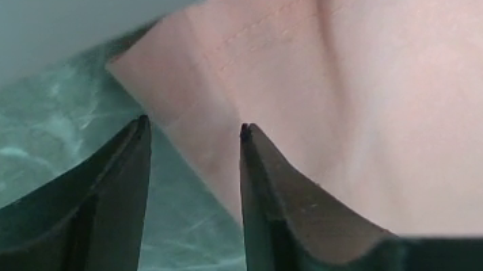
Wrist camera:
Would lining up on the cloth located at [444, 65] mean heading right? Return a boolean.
true
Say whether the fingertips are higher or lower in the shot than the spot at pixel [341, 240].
The fingertips are higher in the shot.
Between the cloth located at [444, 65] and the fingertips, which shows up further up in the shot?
The cloth located at [444, 65] is further up in the shot.
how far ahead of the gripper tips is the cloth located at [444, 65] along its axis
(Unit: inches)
About 1.4 inches along the axis.
